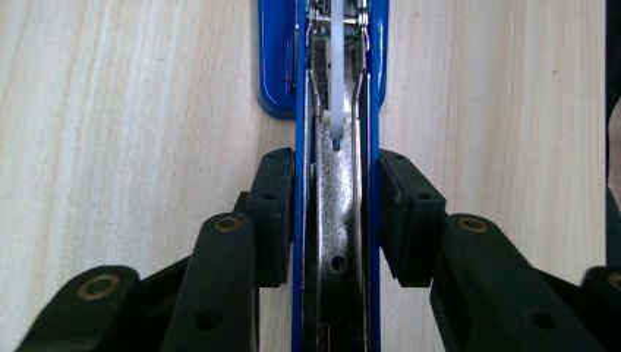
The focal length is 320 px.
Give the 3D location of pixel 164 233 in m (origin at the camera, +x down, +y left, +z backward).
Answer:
(0.021, 0.053, -0.116)

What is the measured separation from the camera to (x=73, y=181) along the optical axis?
0.372 ft

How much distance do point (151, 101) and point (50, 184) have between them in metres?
0.045

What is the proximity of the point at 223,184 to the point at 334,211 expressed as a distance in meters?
0.054

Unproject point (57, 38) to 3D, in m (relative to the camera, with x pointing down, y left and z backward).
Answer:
(-0.051, 0.094, -0.117)

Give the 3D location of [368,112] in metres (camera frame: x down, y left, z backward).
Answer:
(-0.018, -0.016, -0.089)

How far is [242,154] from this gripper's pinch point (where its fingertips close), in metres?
0.039

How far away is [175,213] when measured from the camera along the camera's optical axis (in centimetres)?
11.7

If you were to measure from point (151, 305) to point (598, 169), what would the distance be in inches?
7.29

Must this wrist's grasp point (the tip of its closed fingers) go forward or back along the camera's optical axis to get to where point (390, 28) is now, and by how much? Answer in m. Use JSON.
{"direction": "forward", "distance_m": 0.025}

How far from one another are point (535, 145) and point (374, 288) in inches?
4.40

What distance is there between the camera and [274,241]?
0.074 m

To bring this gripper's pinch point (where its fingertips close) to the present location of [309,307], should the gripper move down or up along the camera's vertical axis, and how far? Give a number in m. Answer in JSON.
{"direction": "down", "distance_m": 0.031}

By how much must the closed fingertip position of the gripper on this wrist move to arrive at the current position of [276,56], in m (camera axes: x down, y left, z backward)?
(-0.047, 0.023, -0.007)

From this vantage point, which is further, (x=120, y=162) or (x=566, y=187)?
(x=566, y=187)

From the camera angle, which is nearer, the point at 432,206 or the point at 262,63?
the point at 432,206

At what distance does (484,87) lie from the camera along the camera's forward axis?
141mm

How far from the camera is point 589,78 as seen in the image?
0.150 m

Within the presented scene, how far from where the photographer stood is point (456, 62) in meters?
0.140

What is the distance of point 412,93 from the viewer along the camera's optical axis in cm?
13.5

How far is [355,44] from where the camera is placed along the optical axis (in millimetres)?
91

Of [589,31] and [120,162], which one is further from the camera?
[589,31]

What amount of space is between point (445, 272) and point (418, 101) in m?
0.085

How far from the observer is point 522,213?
137mm

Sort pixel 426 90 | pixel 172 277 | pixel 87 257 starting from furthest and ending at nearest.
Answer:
1. pixel 426 90
2. pixel 87 257
3. pixel 172 277

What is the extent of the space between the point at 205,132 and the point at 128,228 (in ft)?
0.146

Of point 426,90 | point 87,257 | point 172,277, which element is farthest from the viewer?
point 426,90
